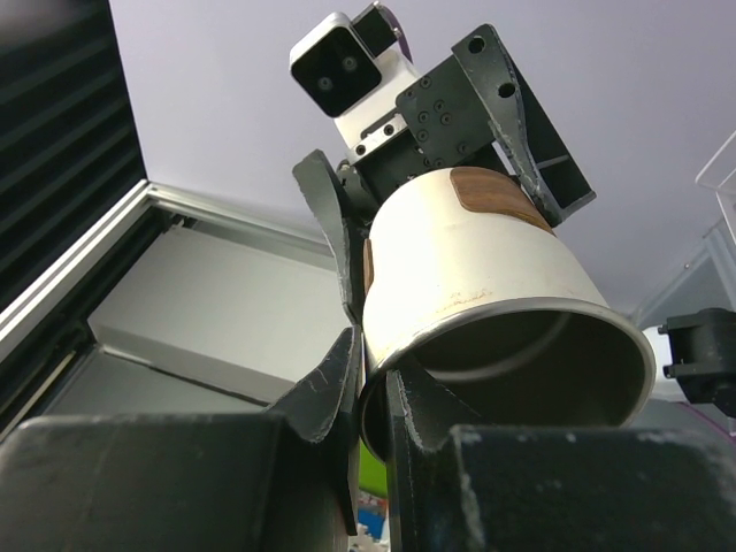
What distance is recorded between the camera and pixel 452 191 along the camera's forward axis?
0.472ft

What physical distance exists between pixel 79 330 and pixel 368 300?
2967 mm

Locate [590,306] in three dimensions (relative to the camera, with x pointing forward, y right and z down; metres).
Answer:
(0.102, 0.048, 0.005)

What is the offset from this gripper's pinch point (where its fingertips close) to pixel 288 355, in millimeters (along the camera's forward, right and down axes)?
(2356, -491, 385)

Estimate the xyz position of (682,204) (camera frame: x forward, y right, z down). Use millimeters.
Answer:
(634, 433, -112)

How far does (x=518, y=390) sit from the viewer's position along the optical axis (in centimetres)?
15.5

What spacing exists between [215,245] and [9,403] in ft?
4.567

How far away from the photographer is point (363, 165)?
0.868 feet

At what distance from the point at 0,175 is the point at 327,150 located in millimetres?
1826

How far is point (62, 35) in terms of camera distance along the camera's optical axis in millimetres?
1904

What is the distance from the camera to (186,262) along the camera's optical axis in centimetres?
288.6

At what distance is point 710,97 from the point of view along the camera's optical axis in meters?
0.530

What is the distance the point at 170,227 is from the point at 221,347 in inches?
45.07

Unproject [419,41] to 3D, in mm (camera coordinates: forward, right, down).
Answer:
(558, 52, -300)

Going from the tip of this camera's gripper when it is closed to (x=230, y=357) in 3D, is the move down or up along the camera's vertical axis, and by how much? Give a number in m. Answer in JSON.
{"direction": "down", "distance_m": 0.384}

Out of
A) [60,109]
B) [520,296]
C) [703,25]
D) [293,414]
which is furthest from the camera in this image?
[60,109]

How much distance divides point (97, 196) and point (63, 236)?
0.941 feet

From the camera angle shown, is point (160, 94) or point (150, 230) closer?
point (160, 94)

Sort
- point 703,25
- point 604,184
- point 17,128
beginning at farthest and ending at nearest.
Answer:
point 17,128 → point 604,184 → point 703,25

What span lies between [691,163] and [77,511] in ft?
2.399

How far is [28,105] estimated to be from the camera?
1.836 meters

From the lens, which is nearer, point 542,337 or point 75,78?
point 542,337

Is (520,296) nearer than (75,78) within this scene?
Yes

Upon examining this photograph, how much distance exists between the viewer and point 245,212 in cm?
82.2

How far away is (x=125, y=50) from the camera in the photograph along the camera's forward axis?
0.652m

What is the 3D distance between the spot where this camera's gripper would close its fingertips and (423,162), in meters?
0.141

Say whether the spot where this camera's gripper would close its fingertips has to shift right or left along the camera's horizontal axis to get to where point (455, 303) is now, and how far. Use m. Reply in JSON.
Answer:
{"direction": "right", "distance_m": 0.019}
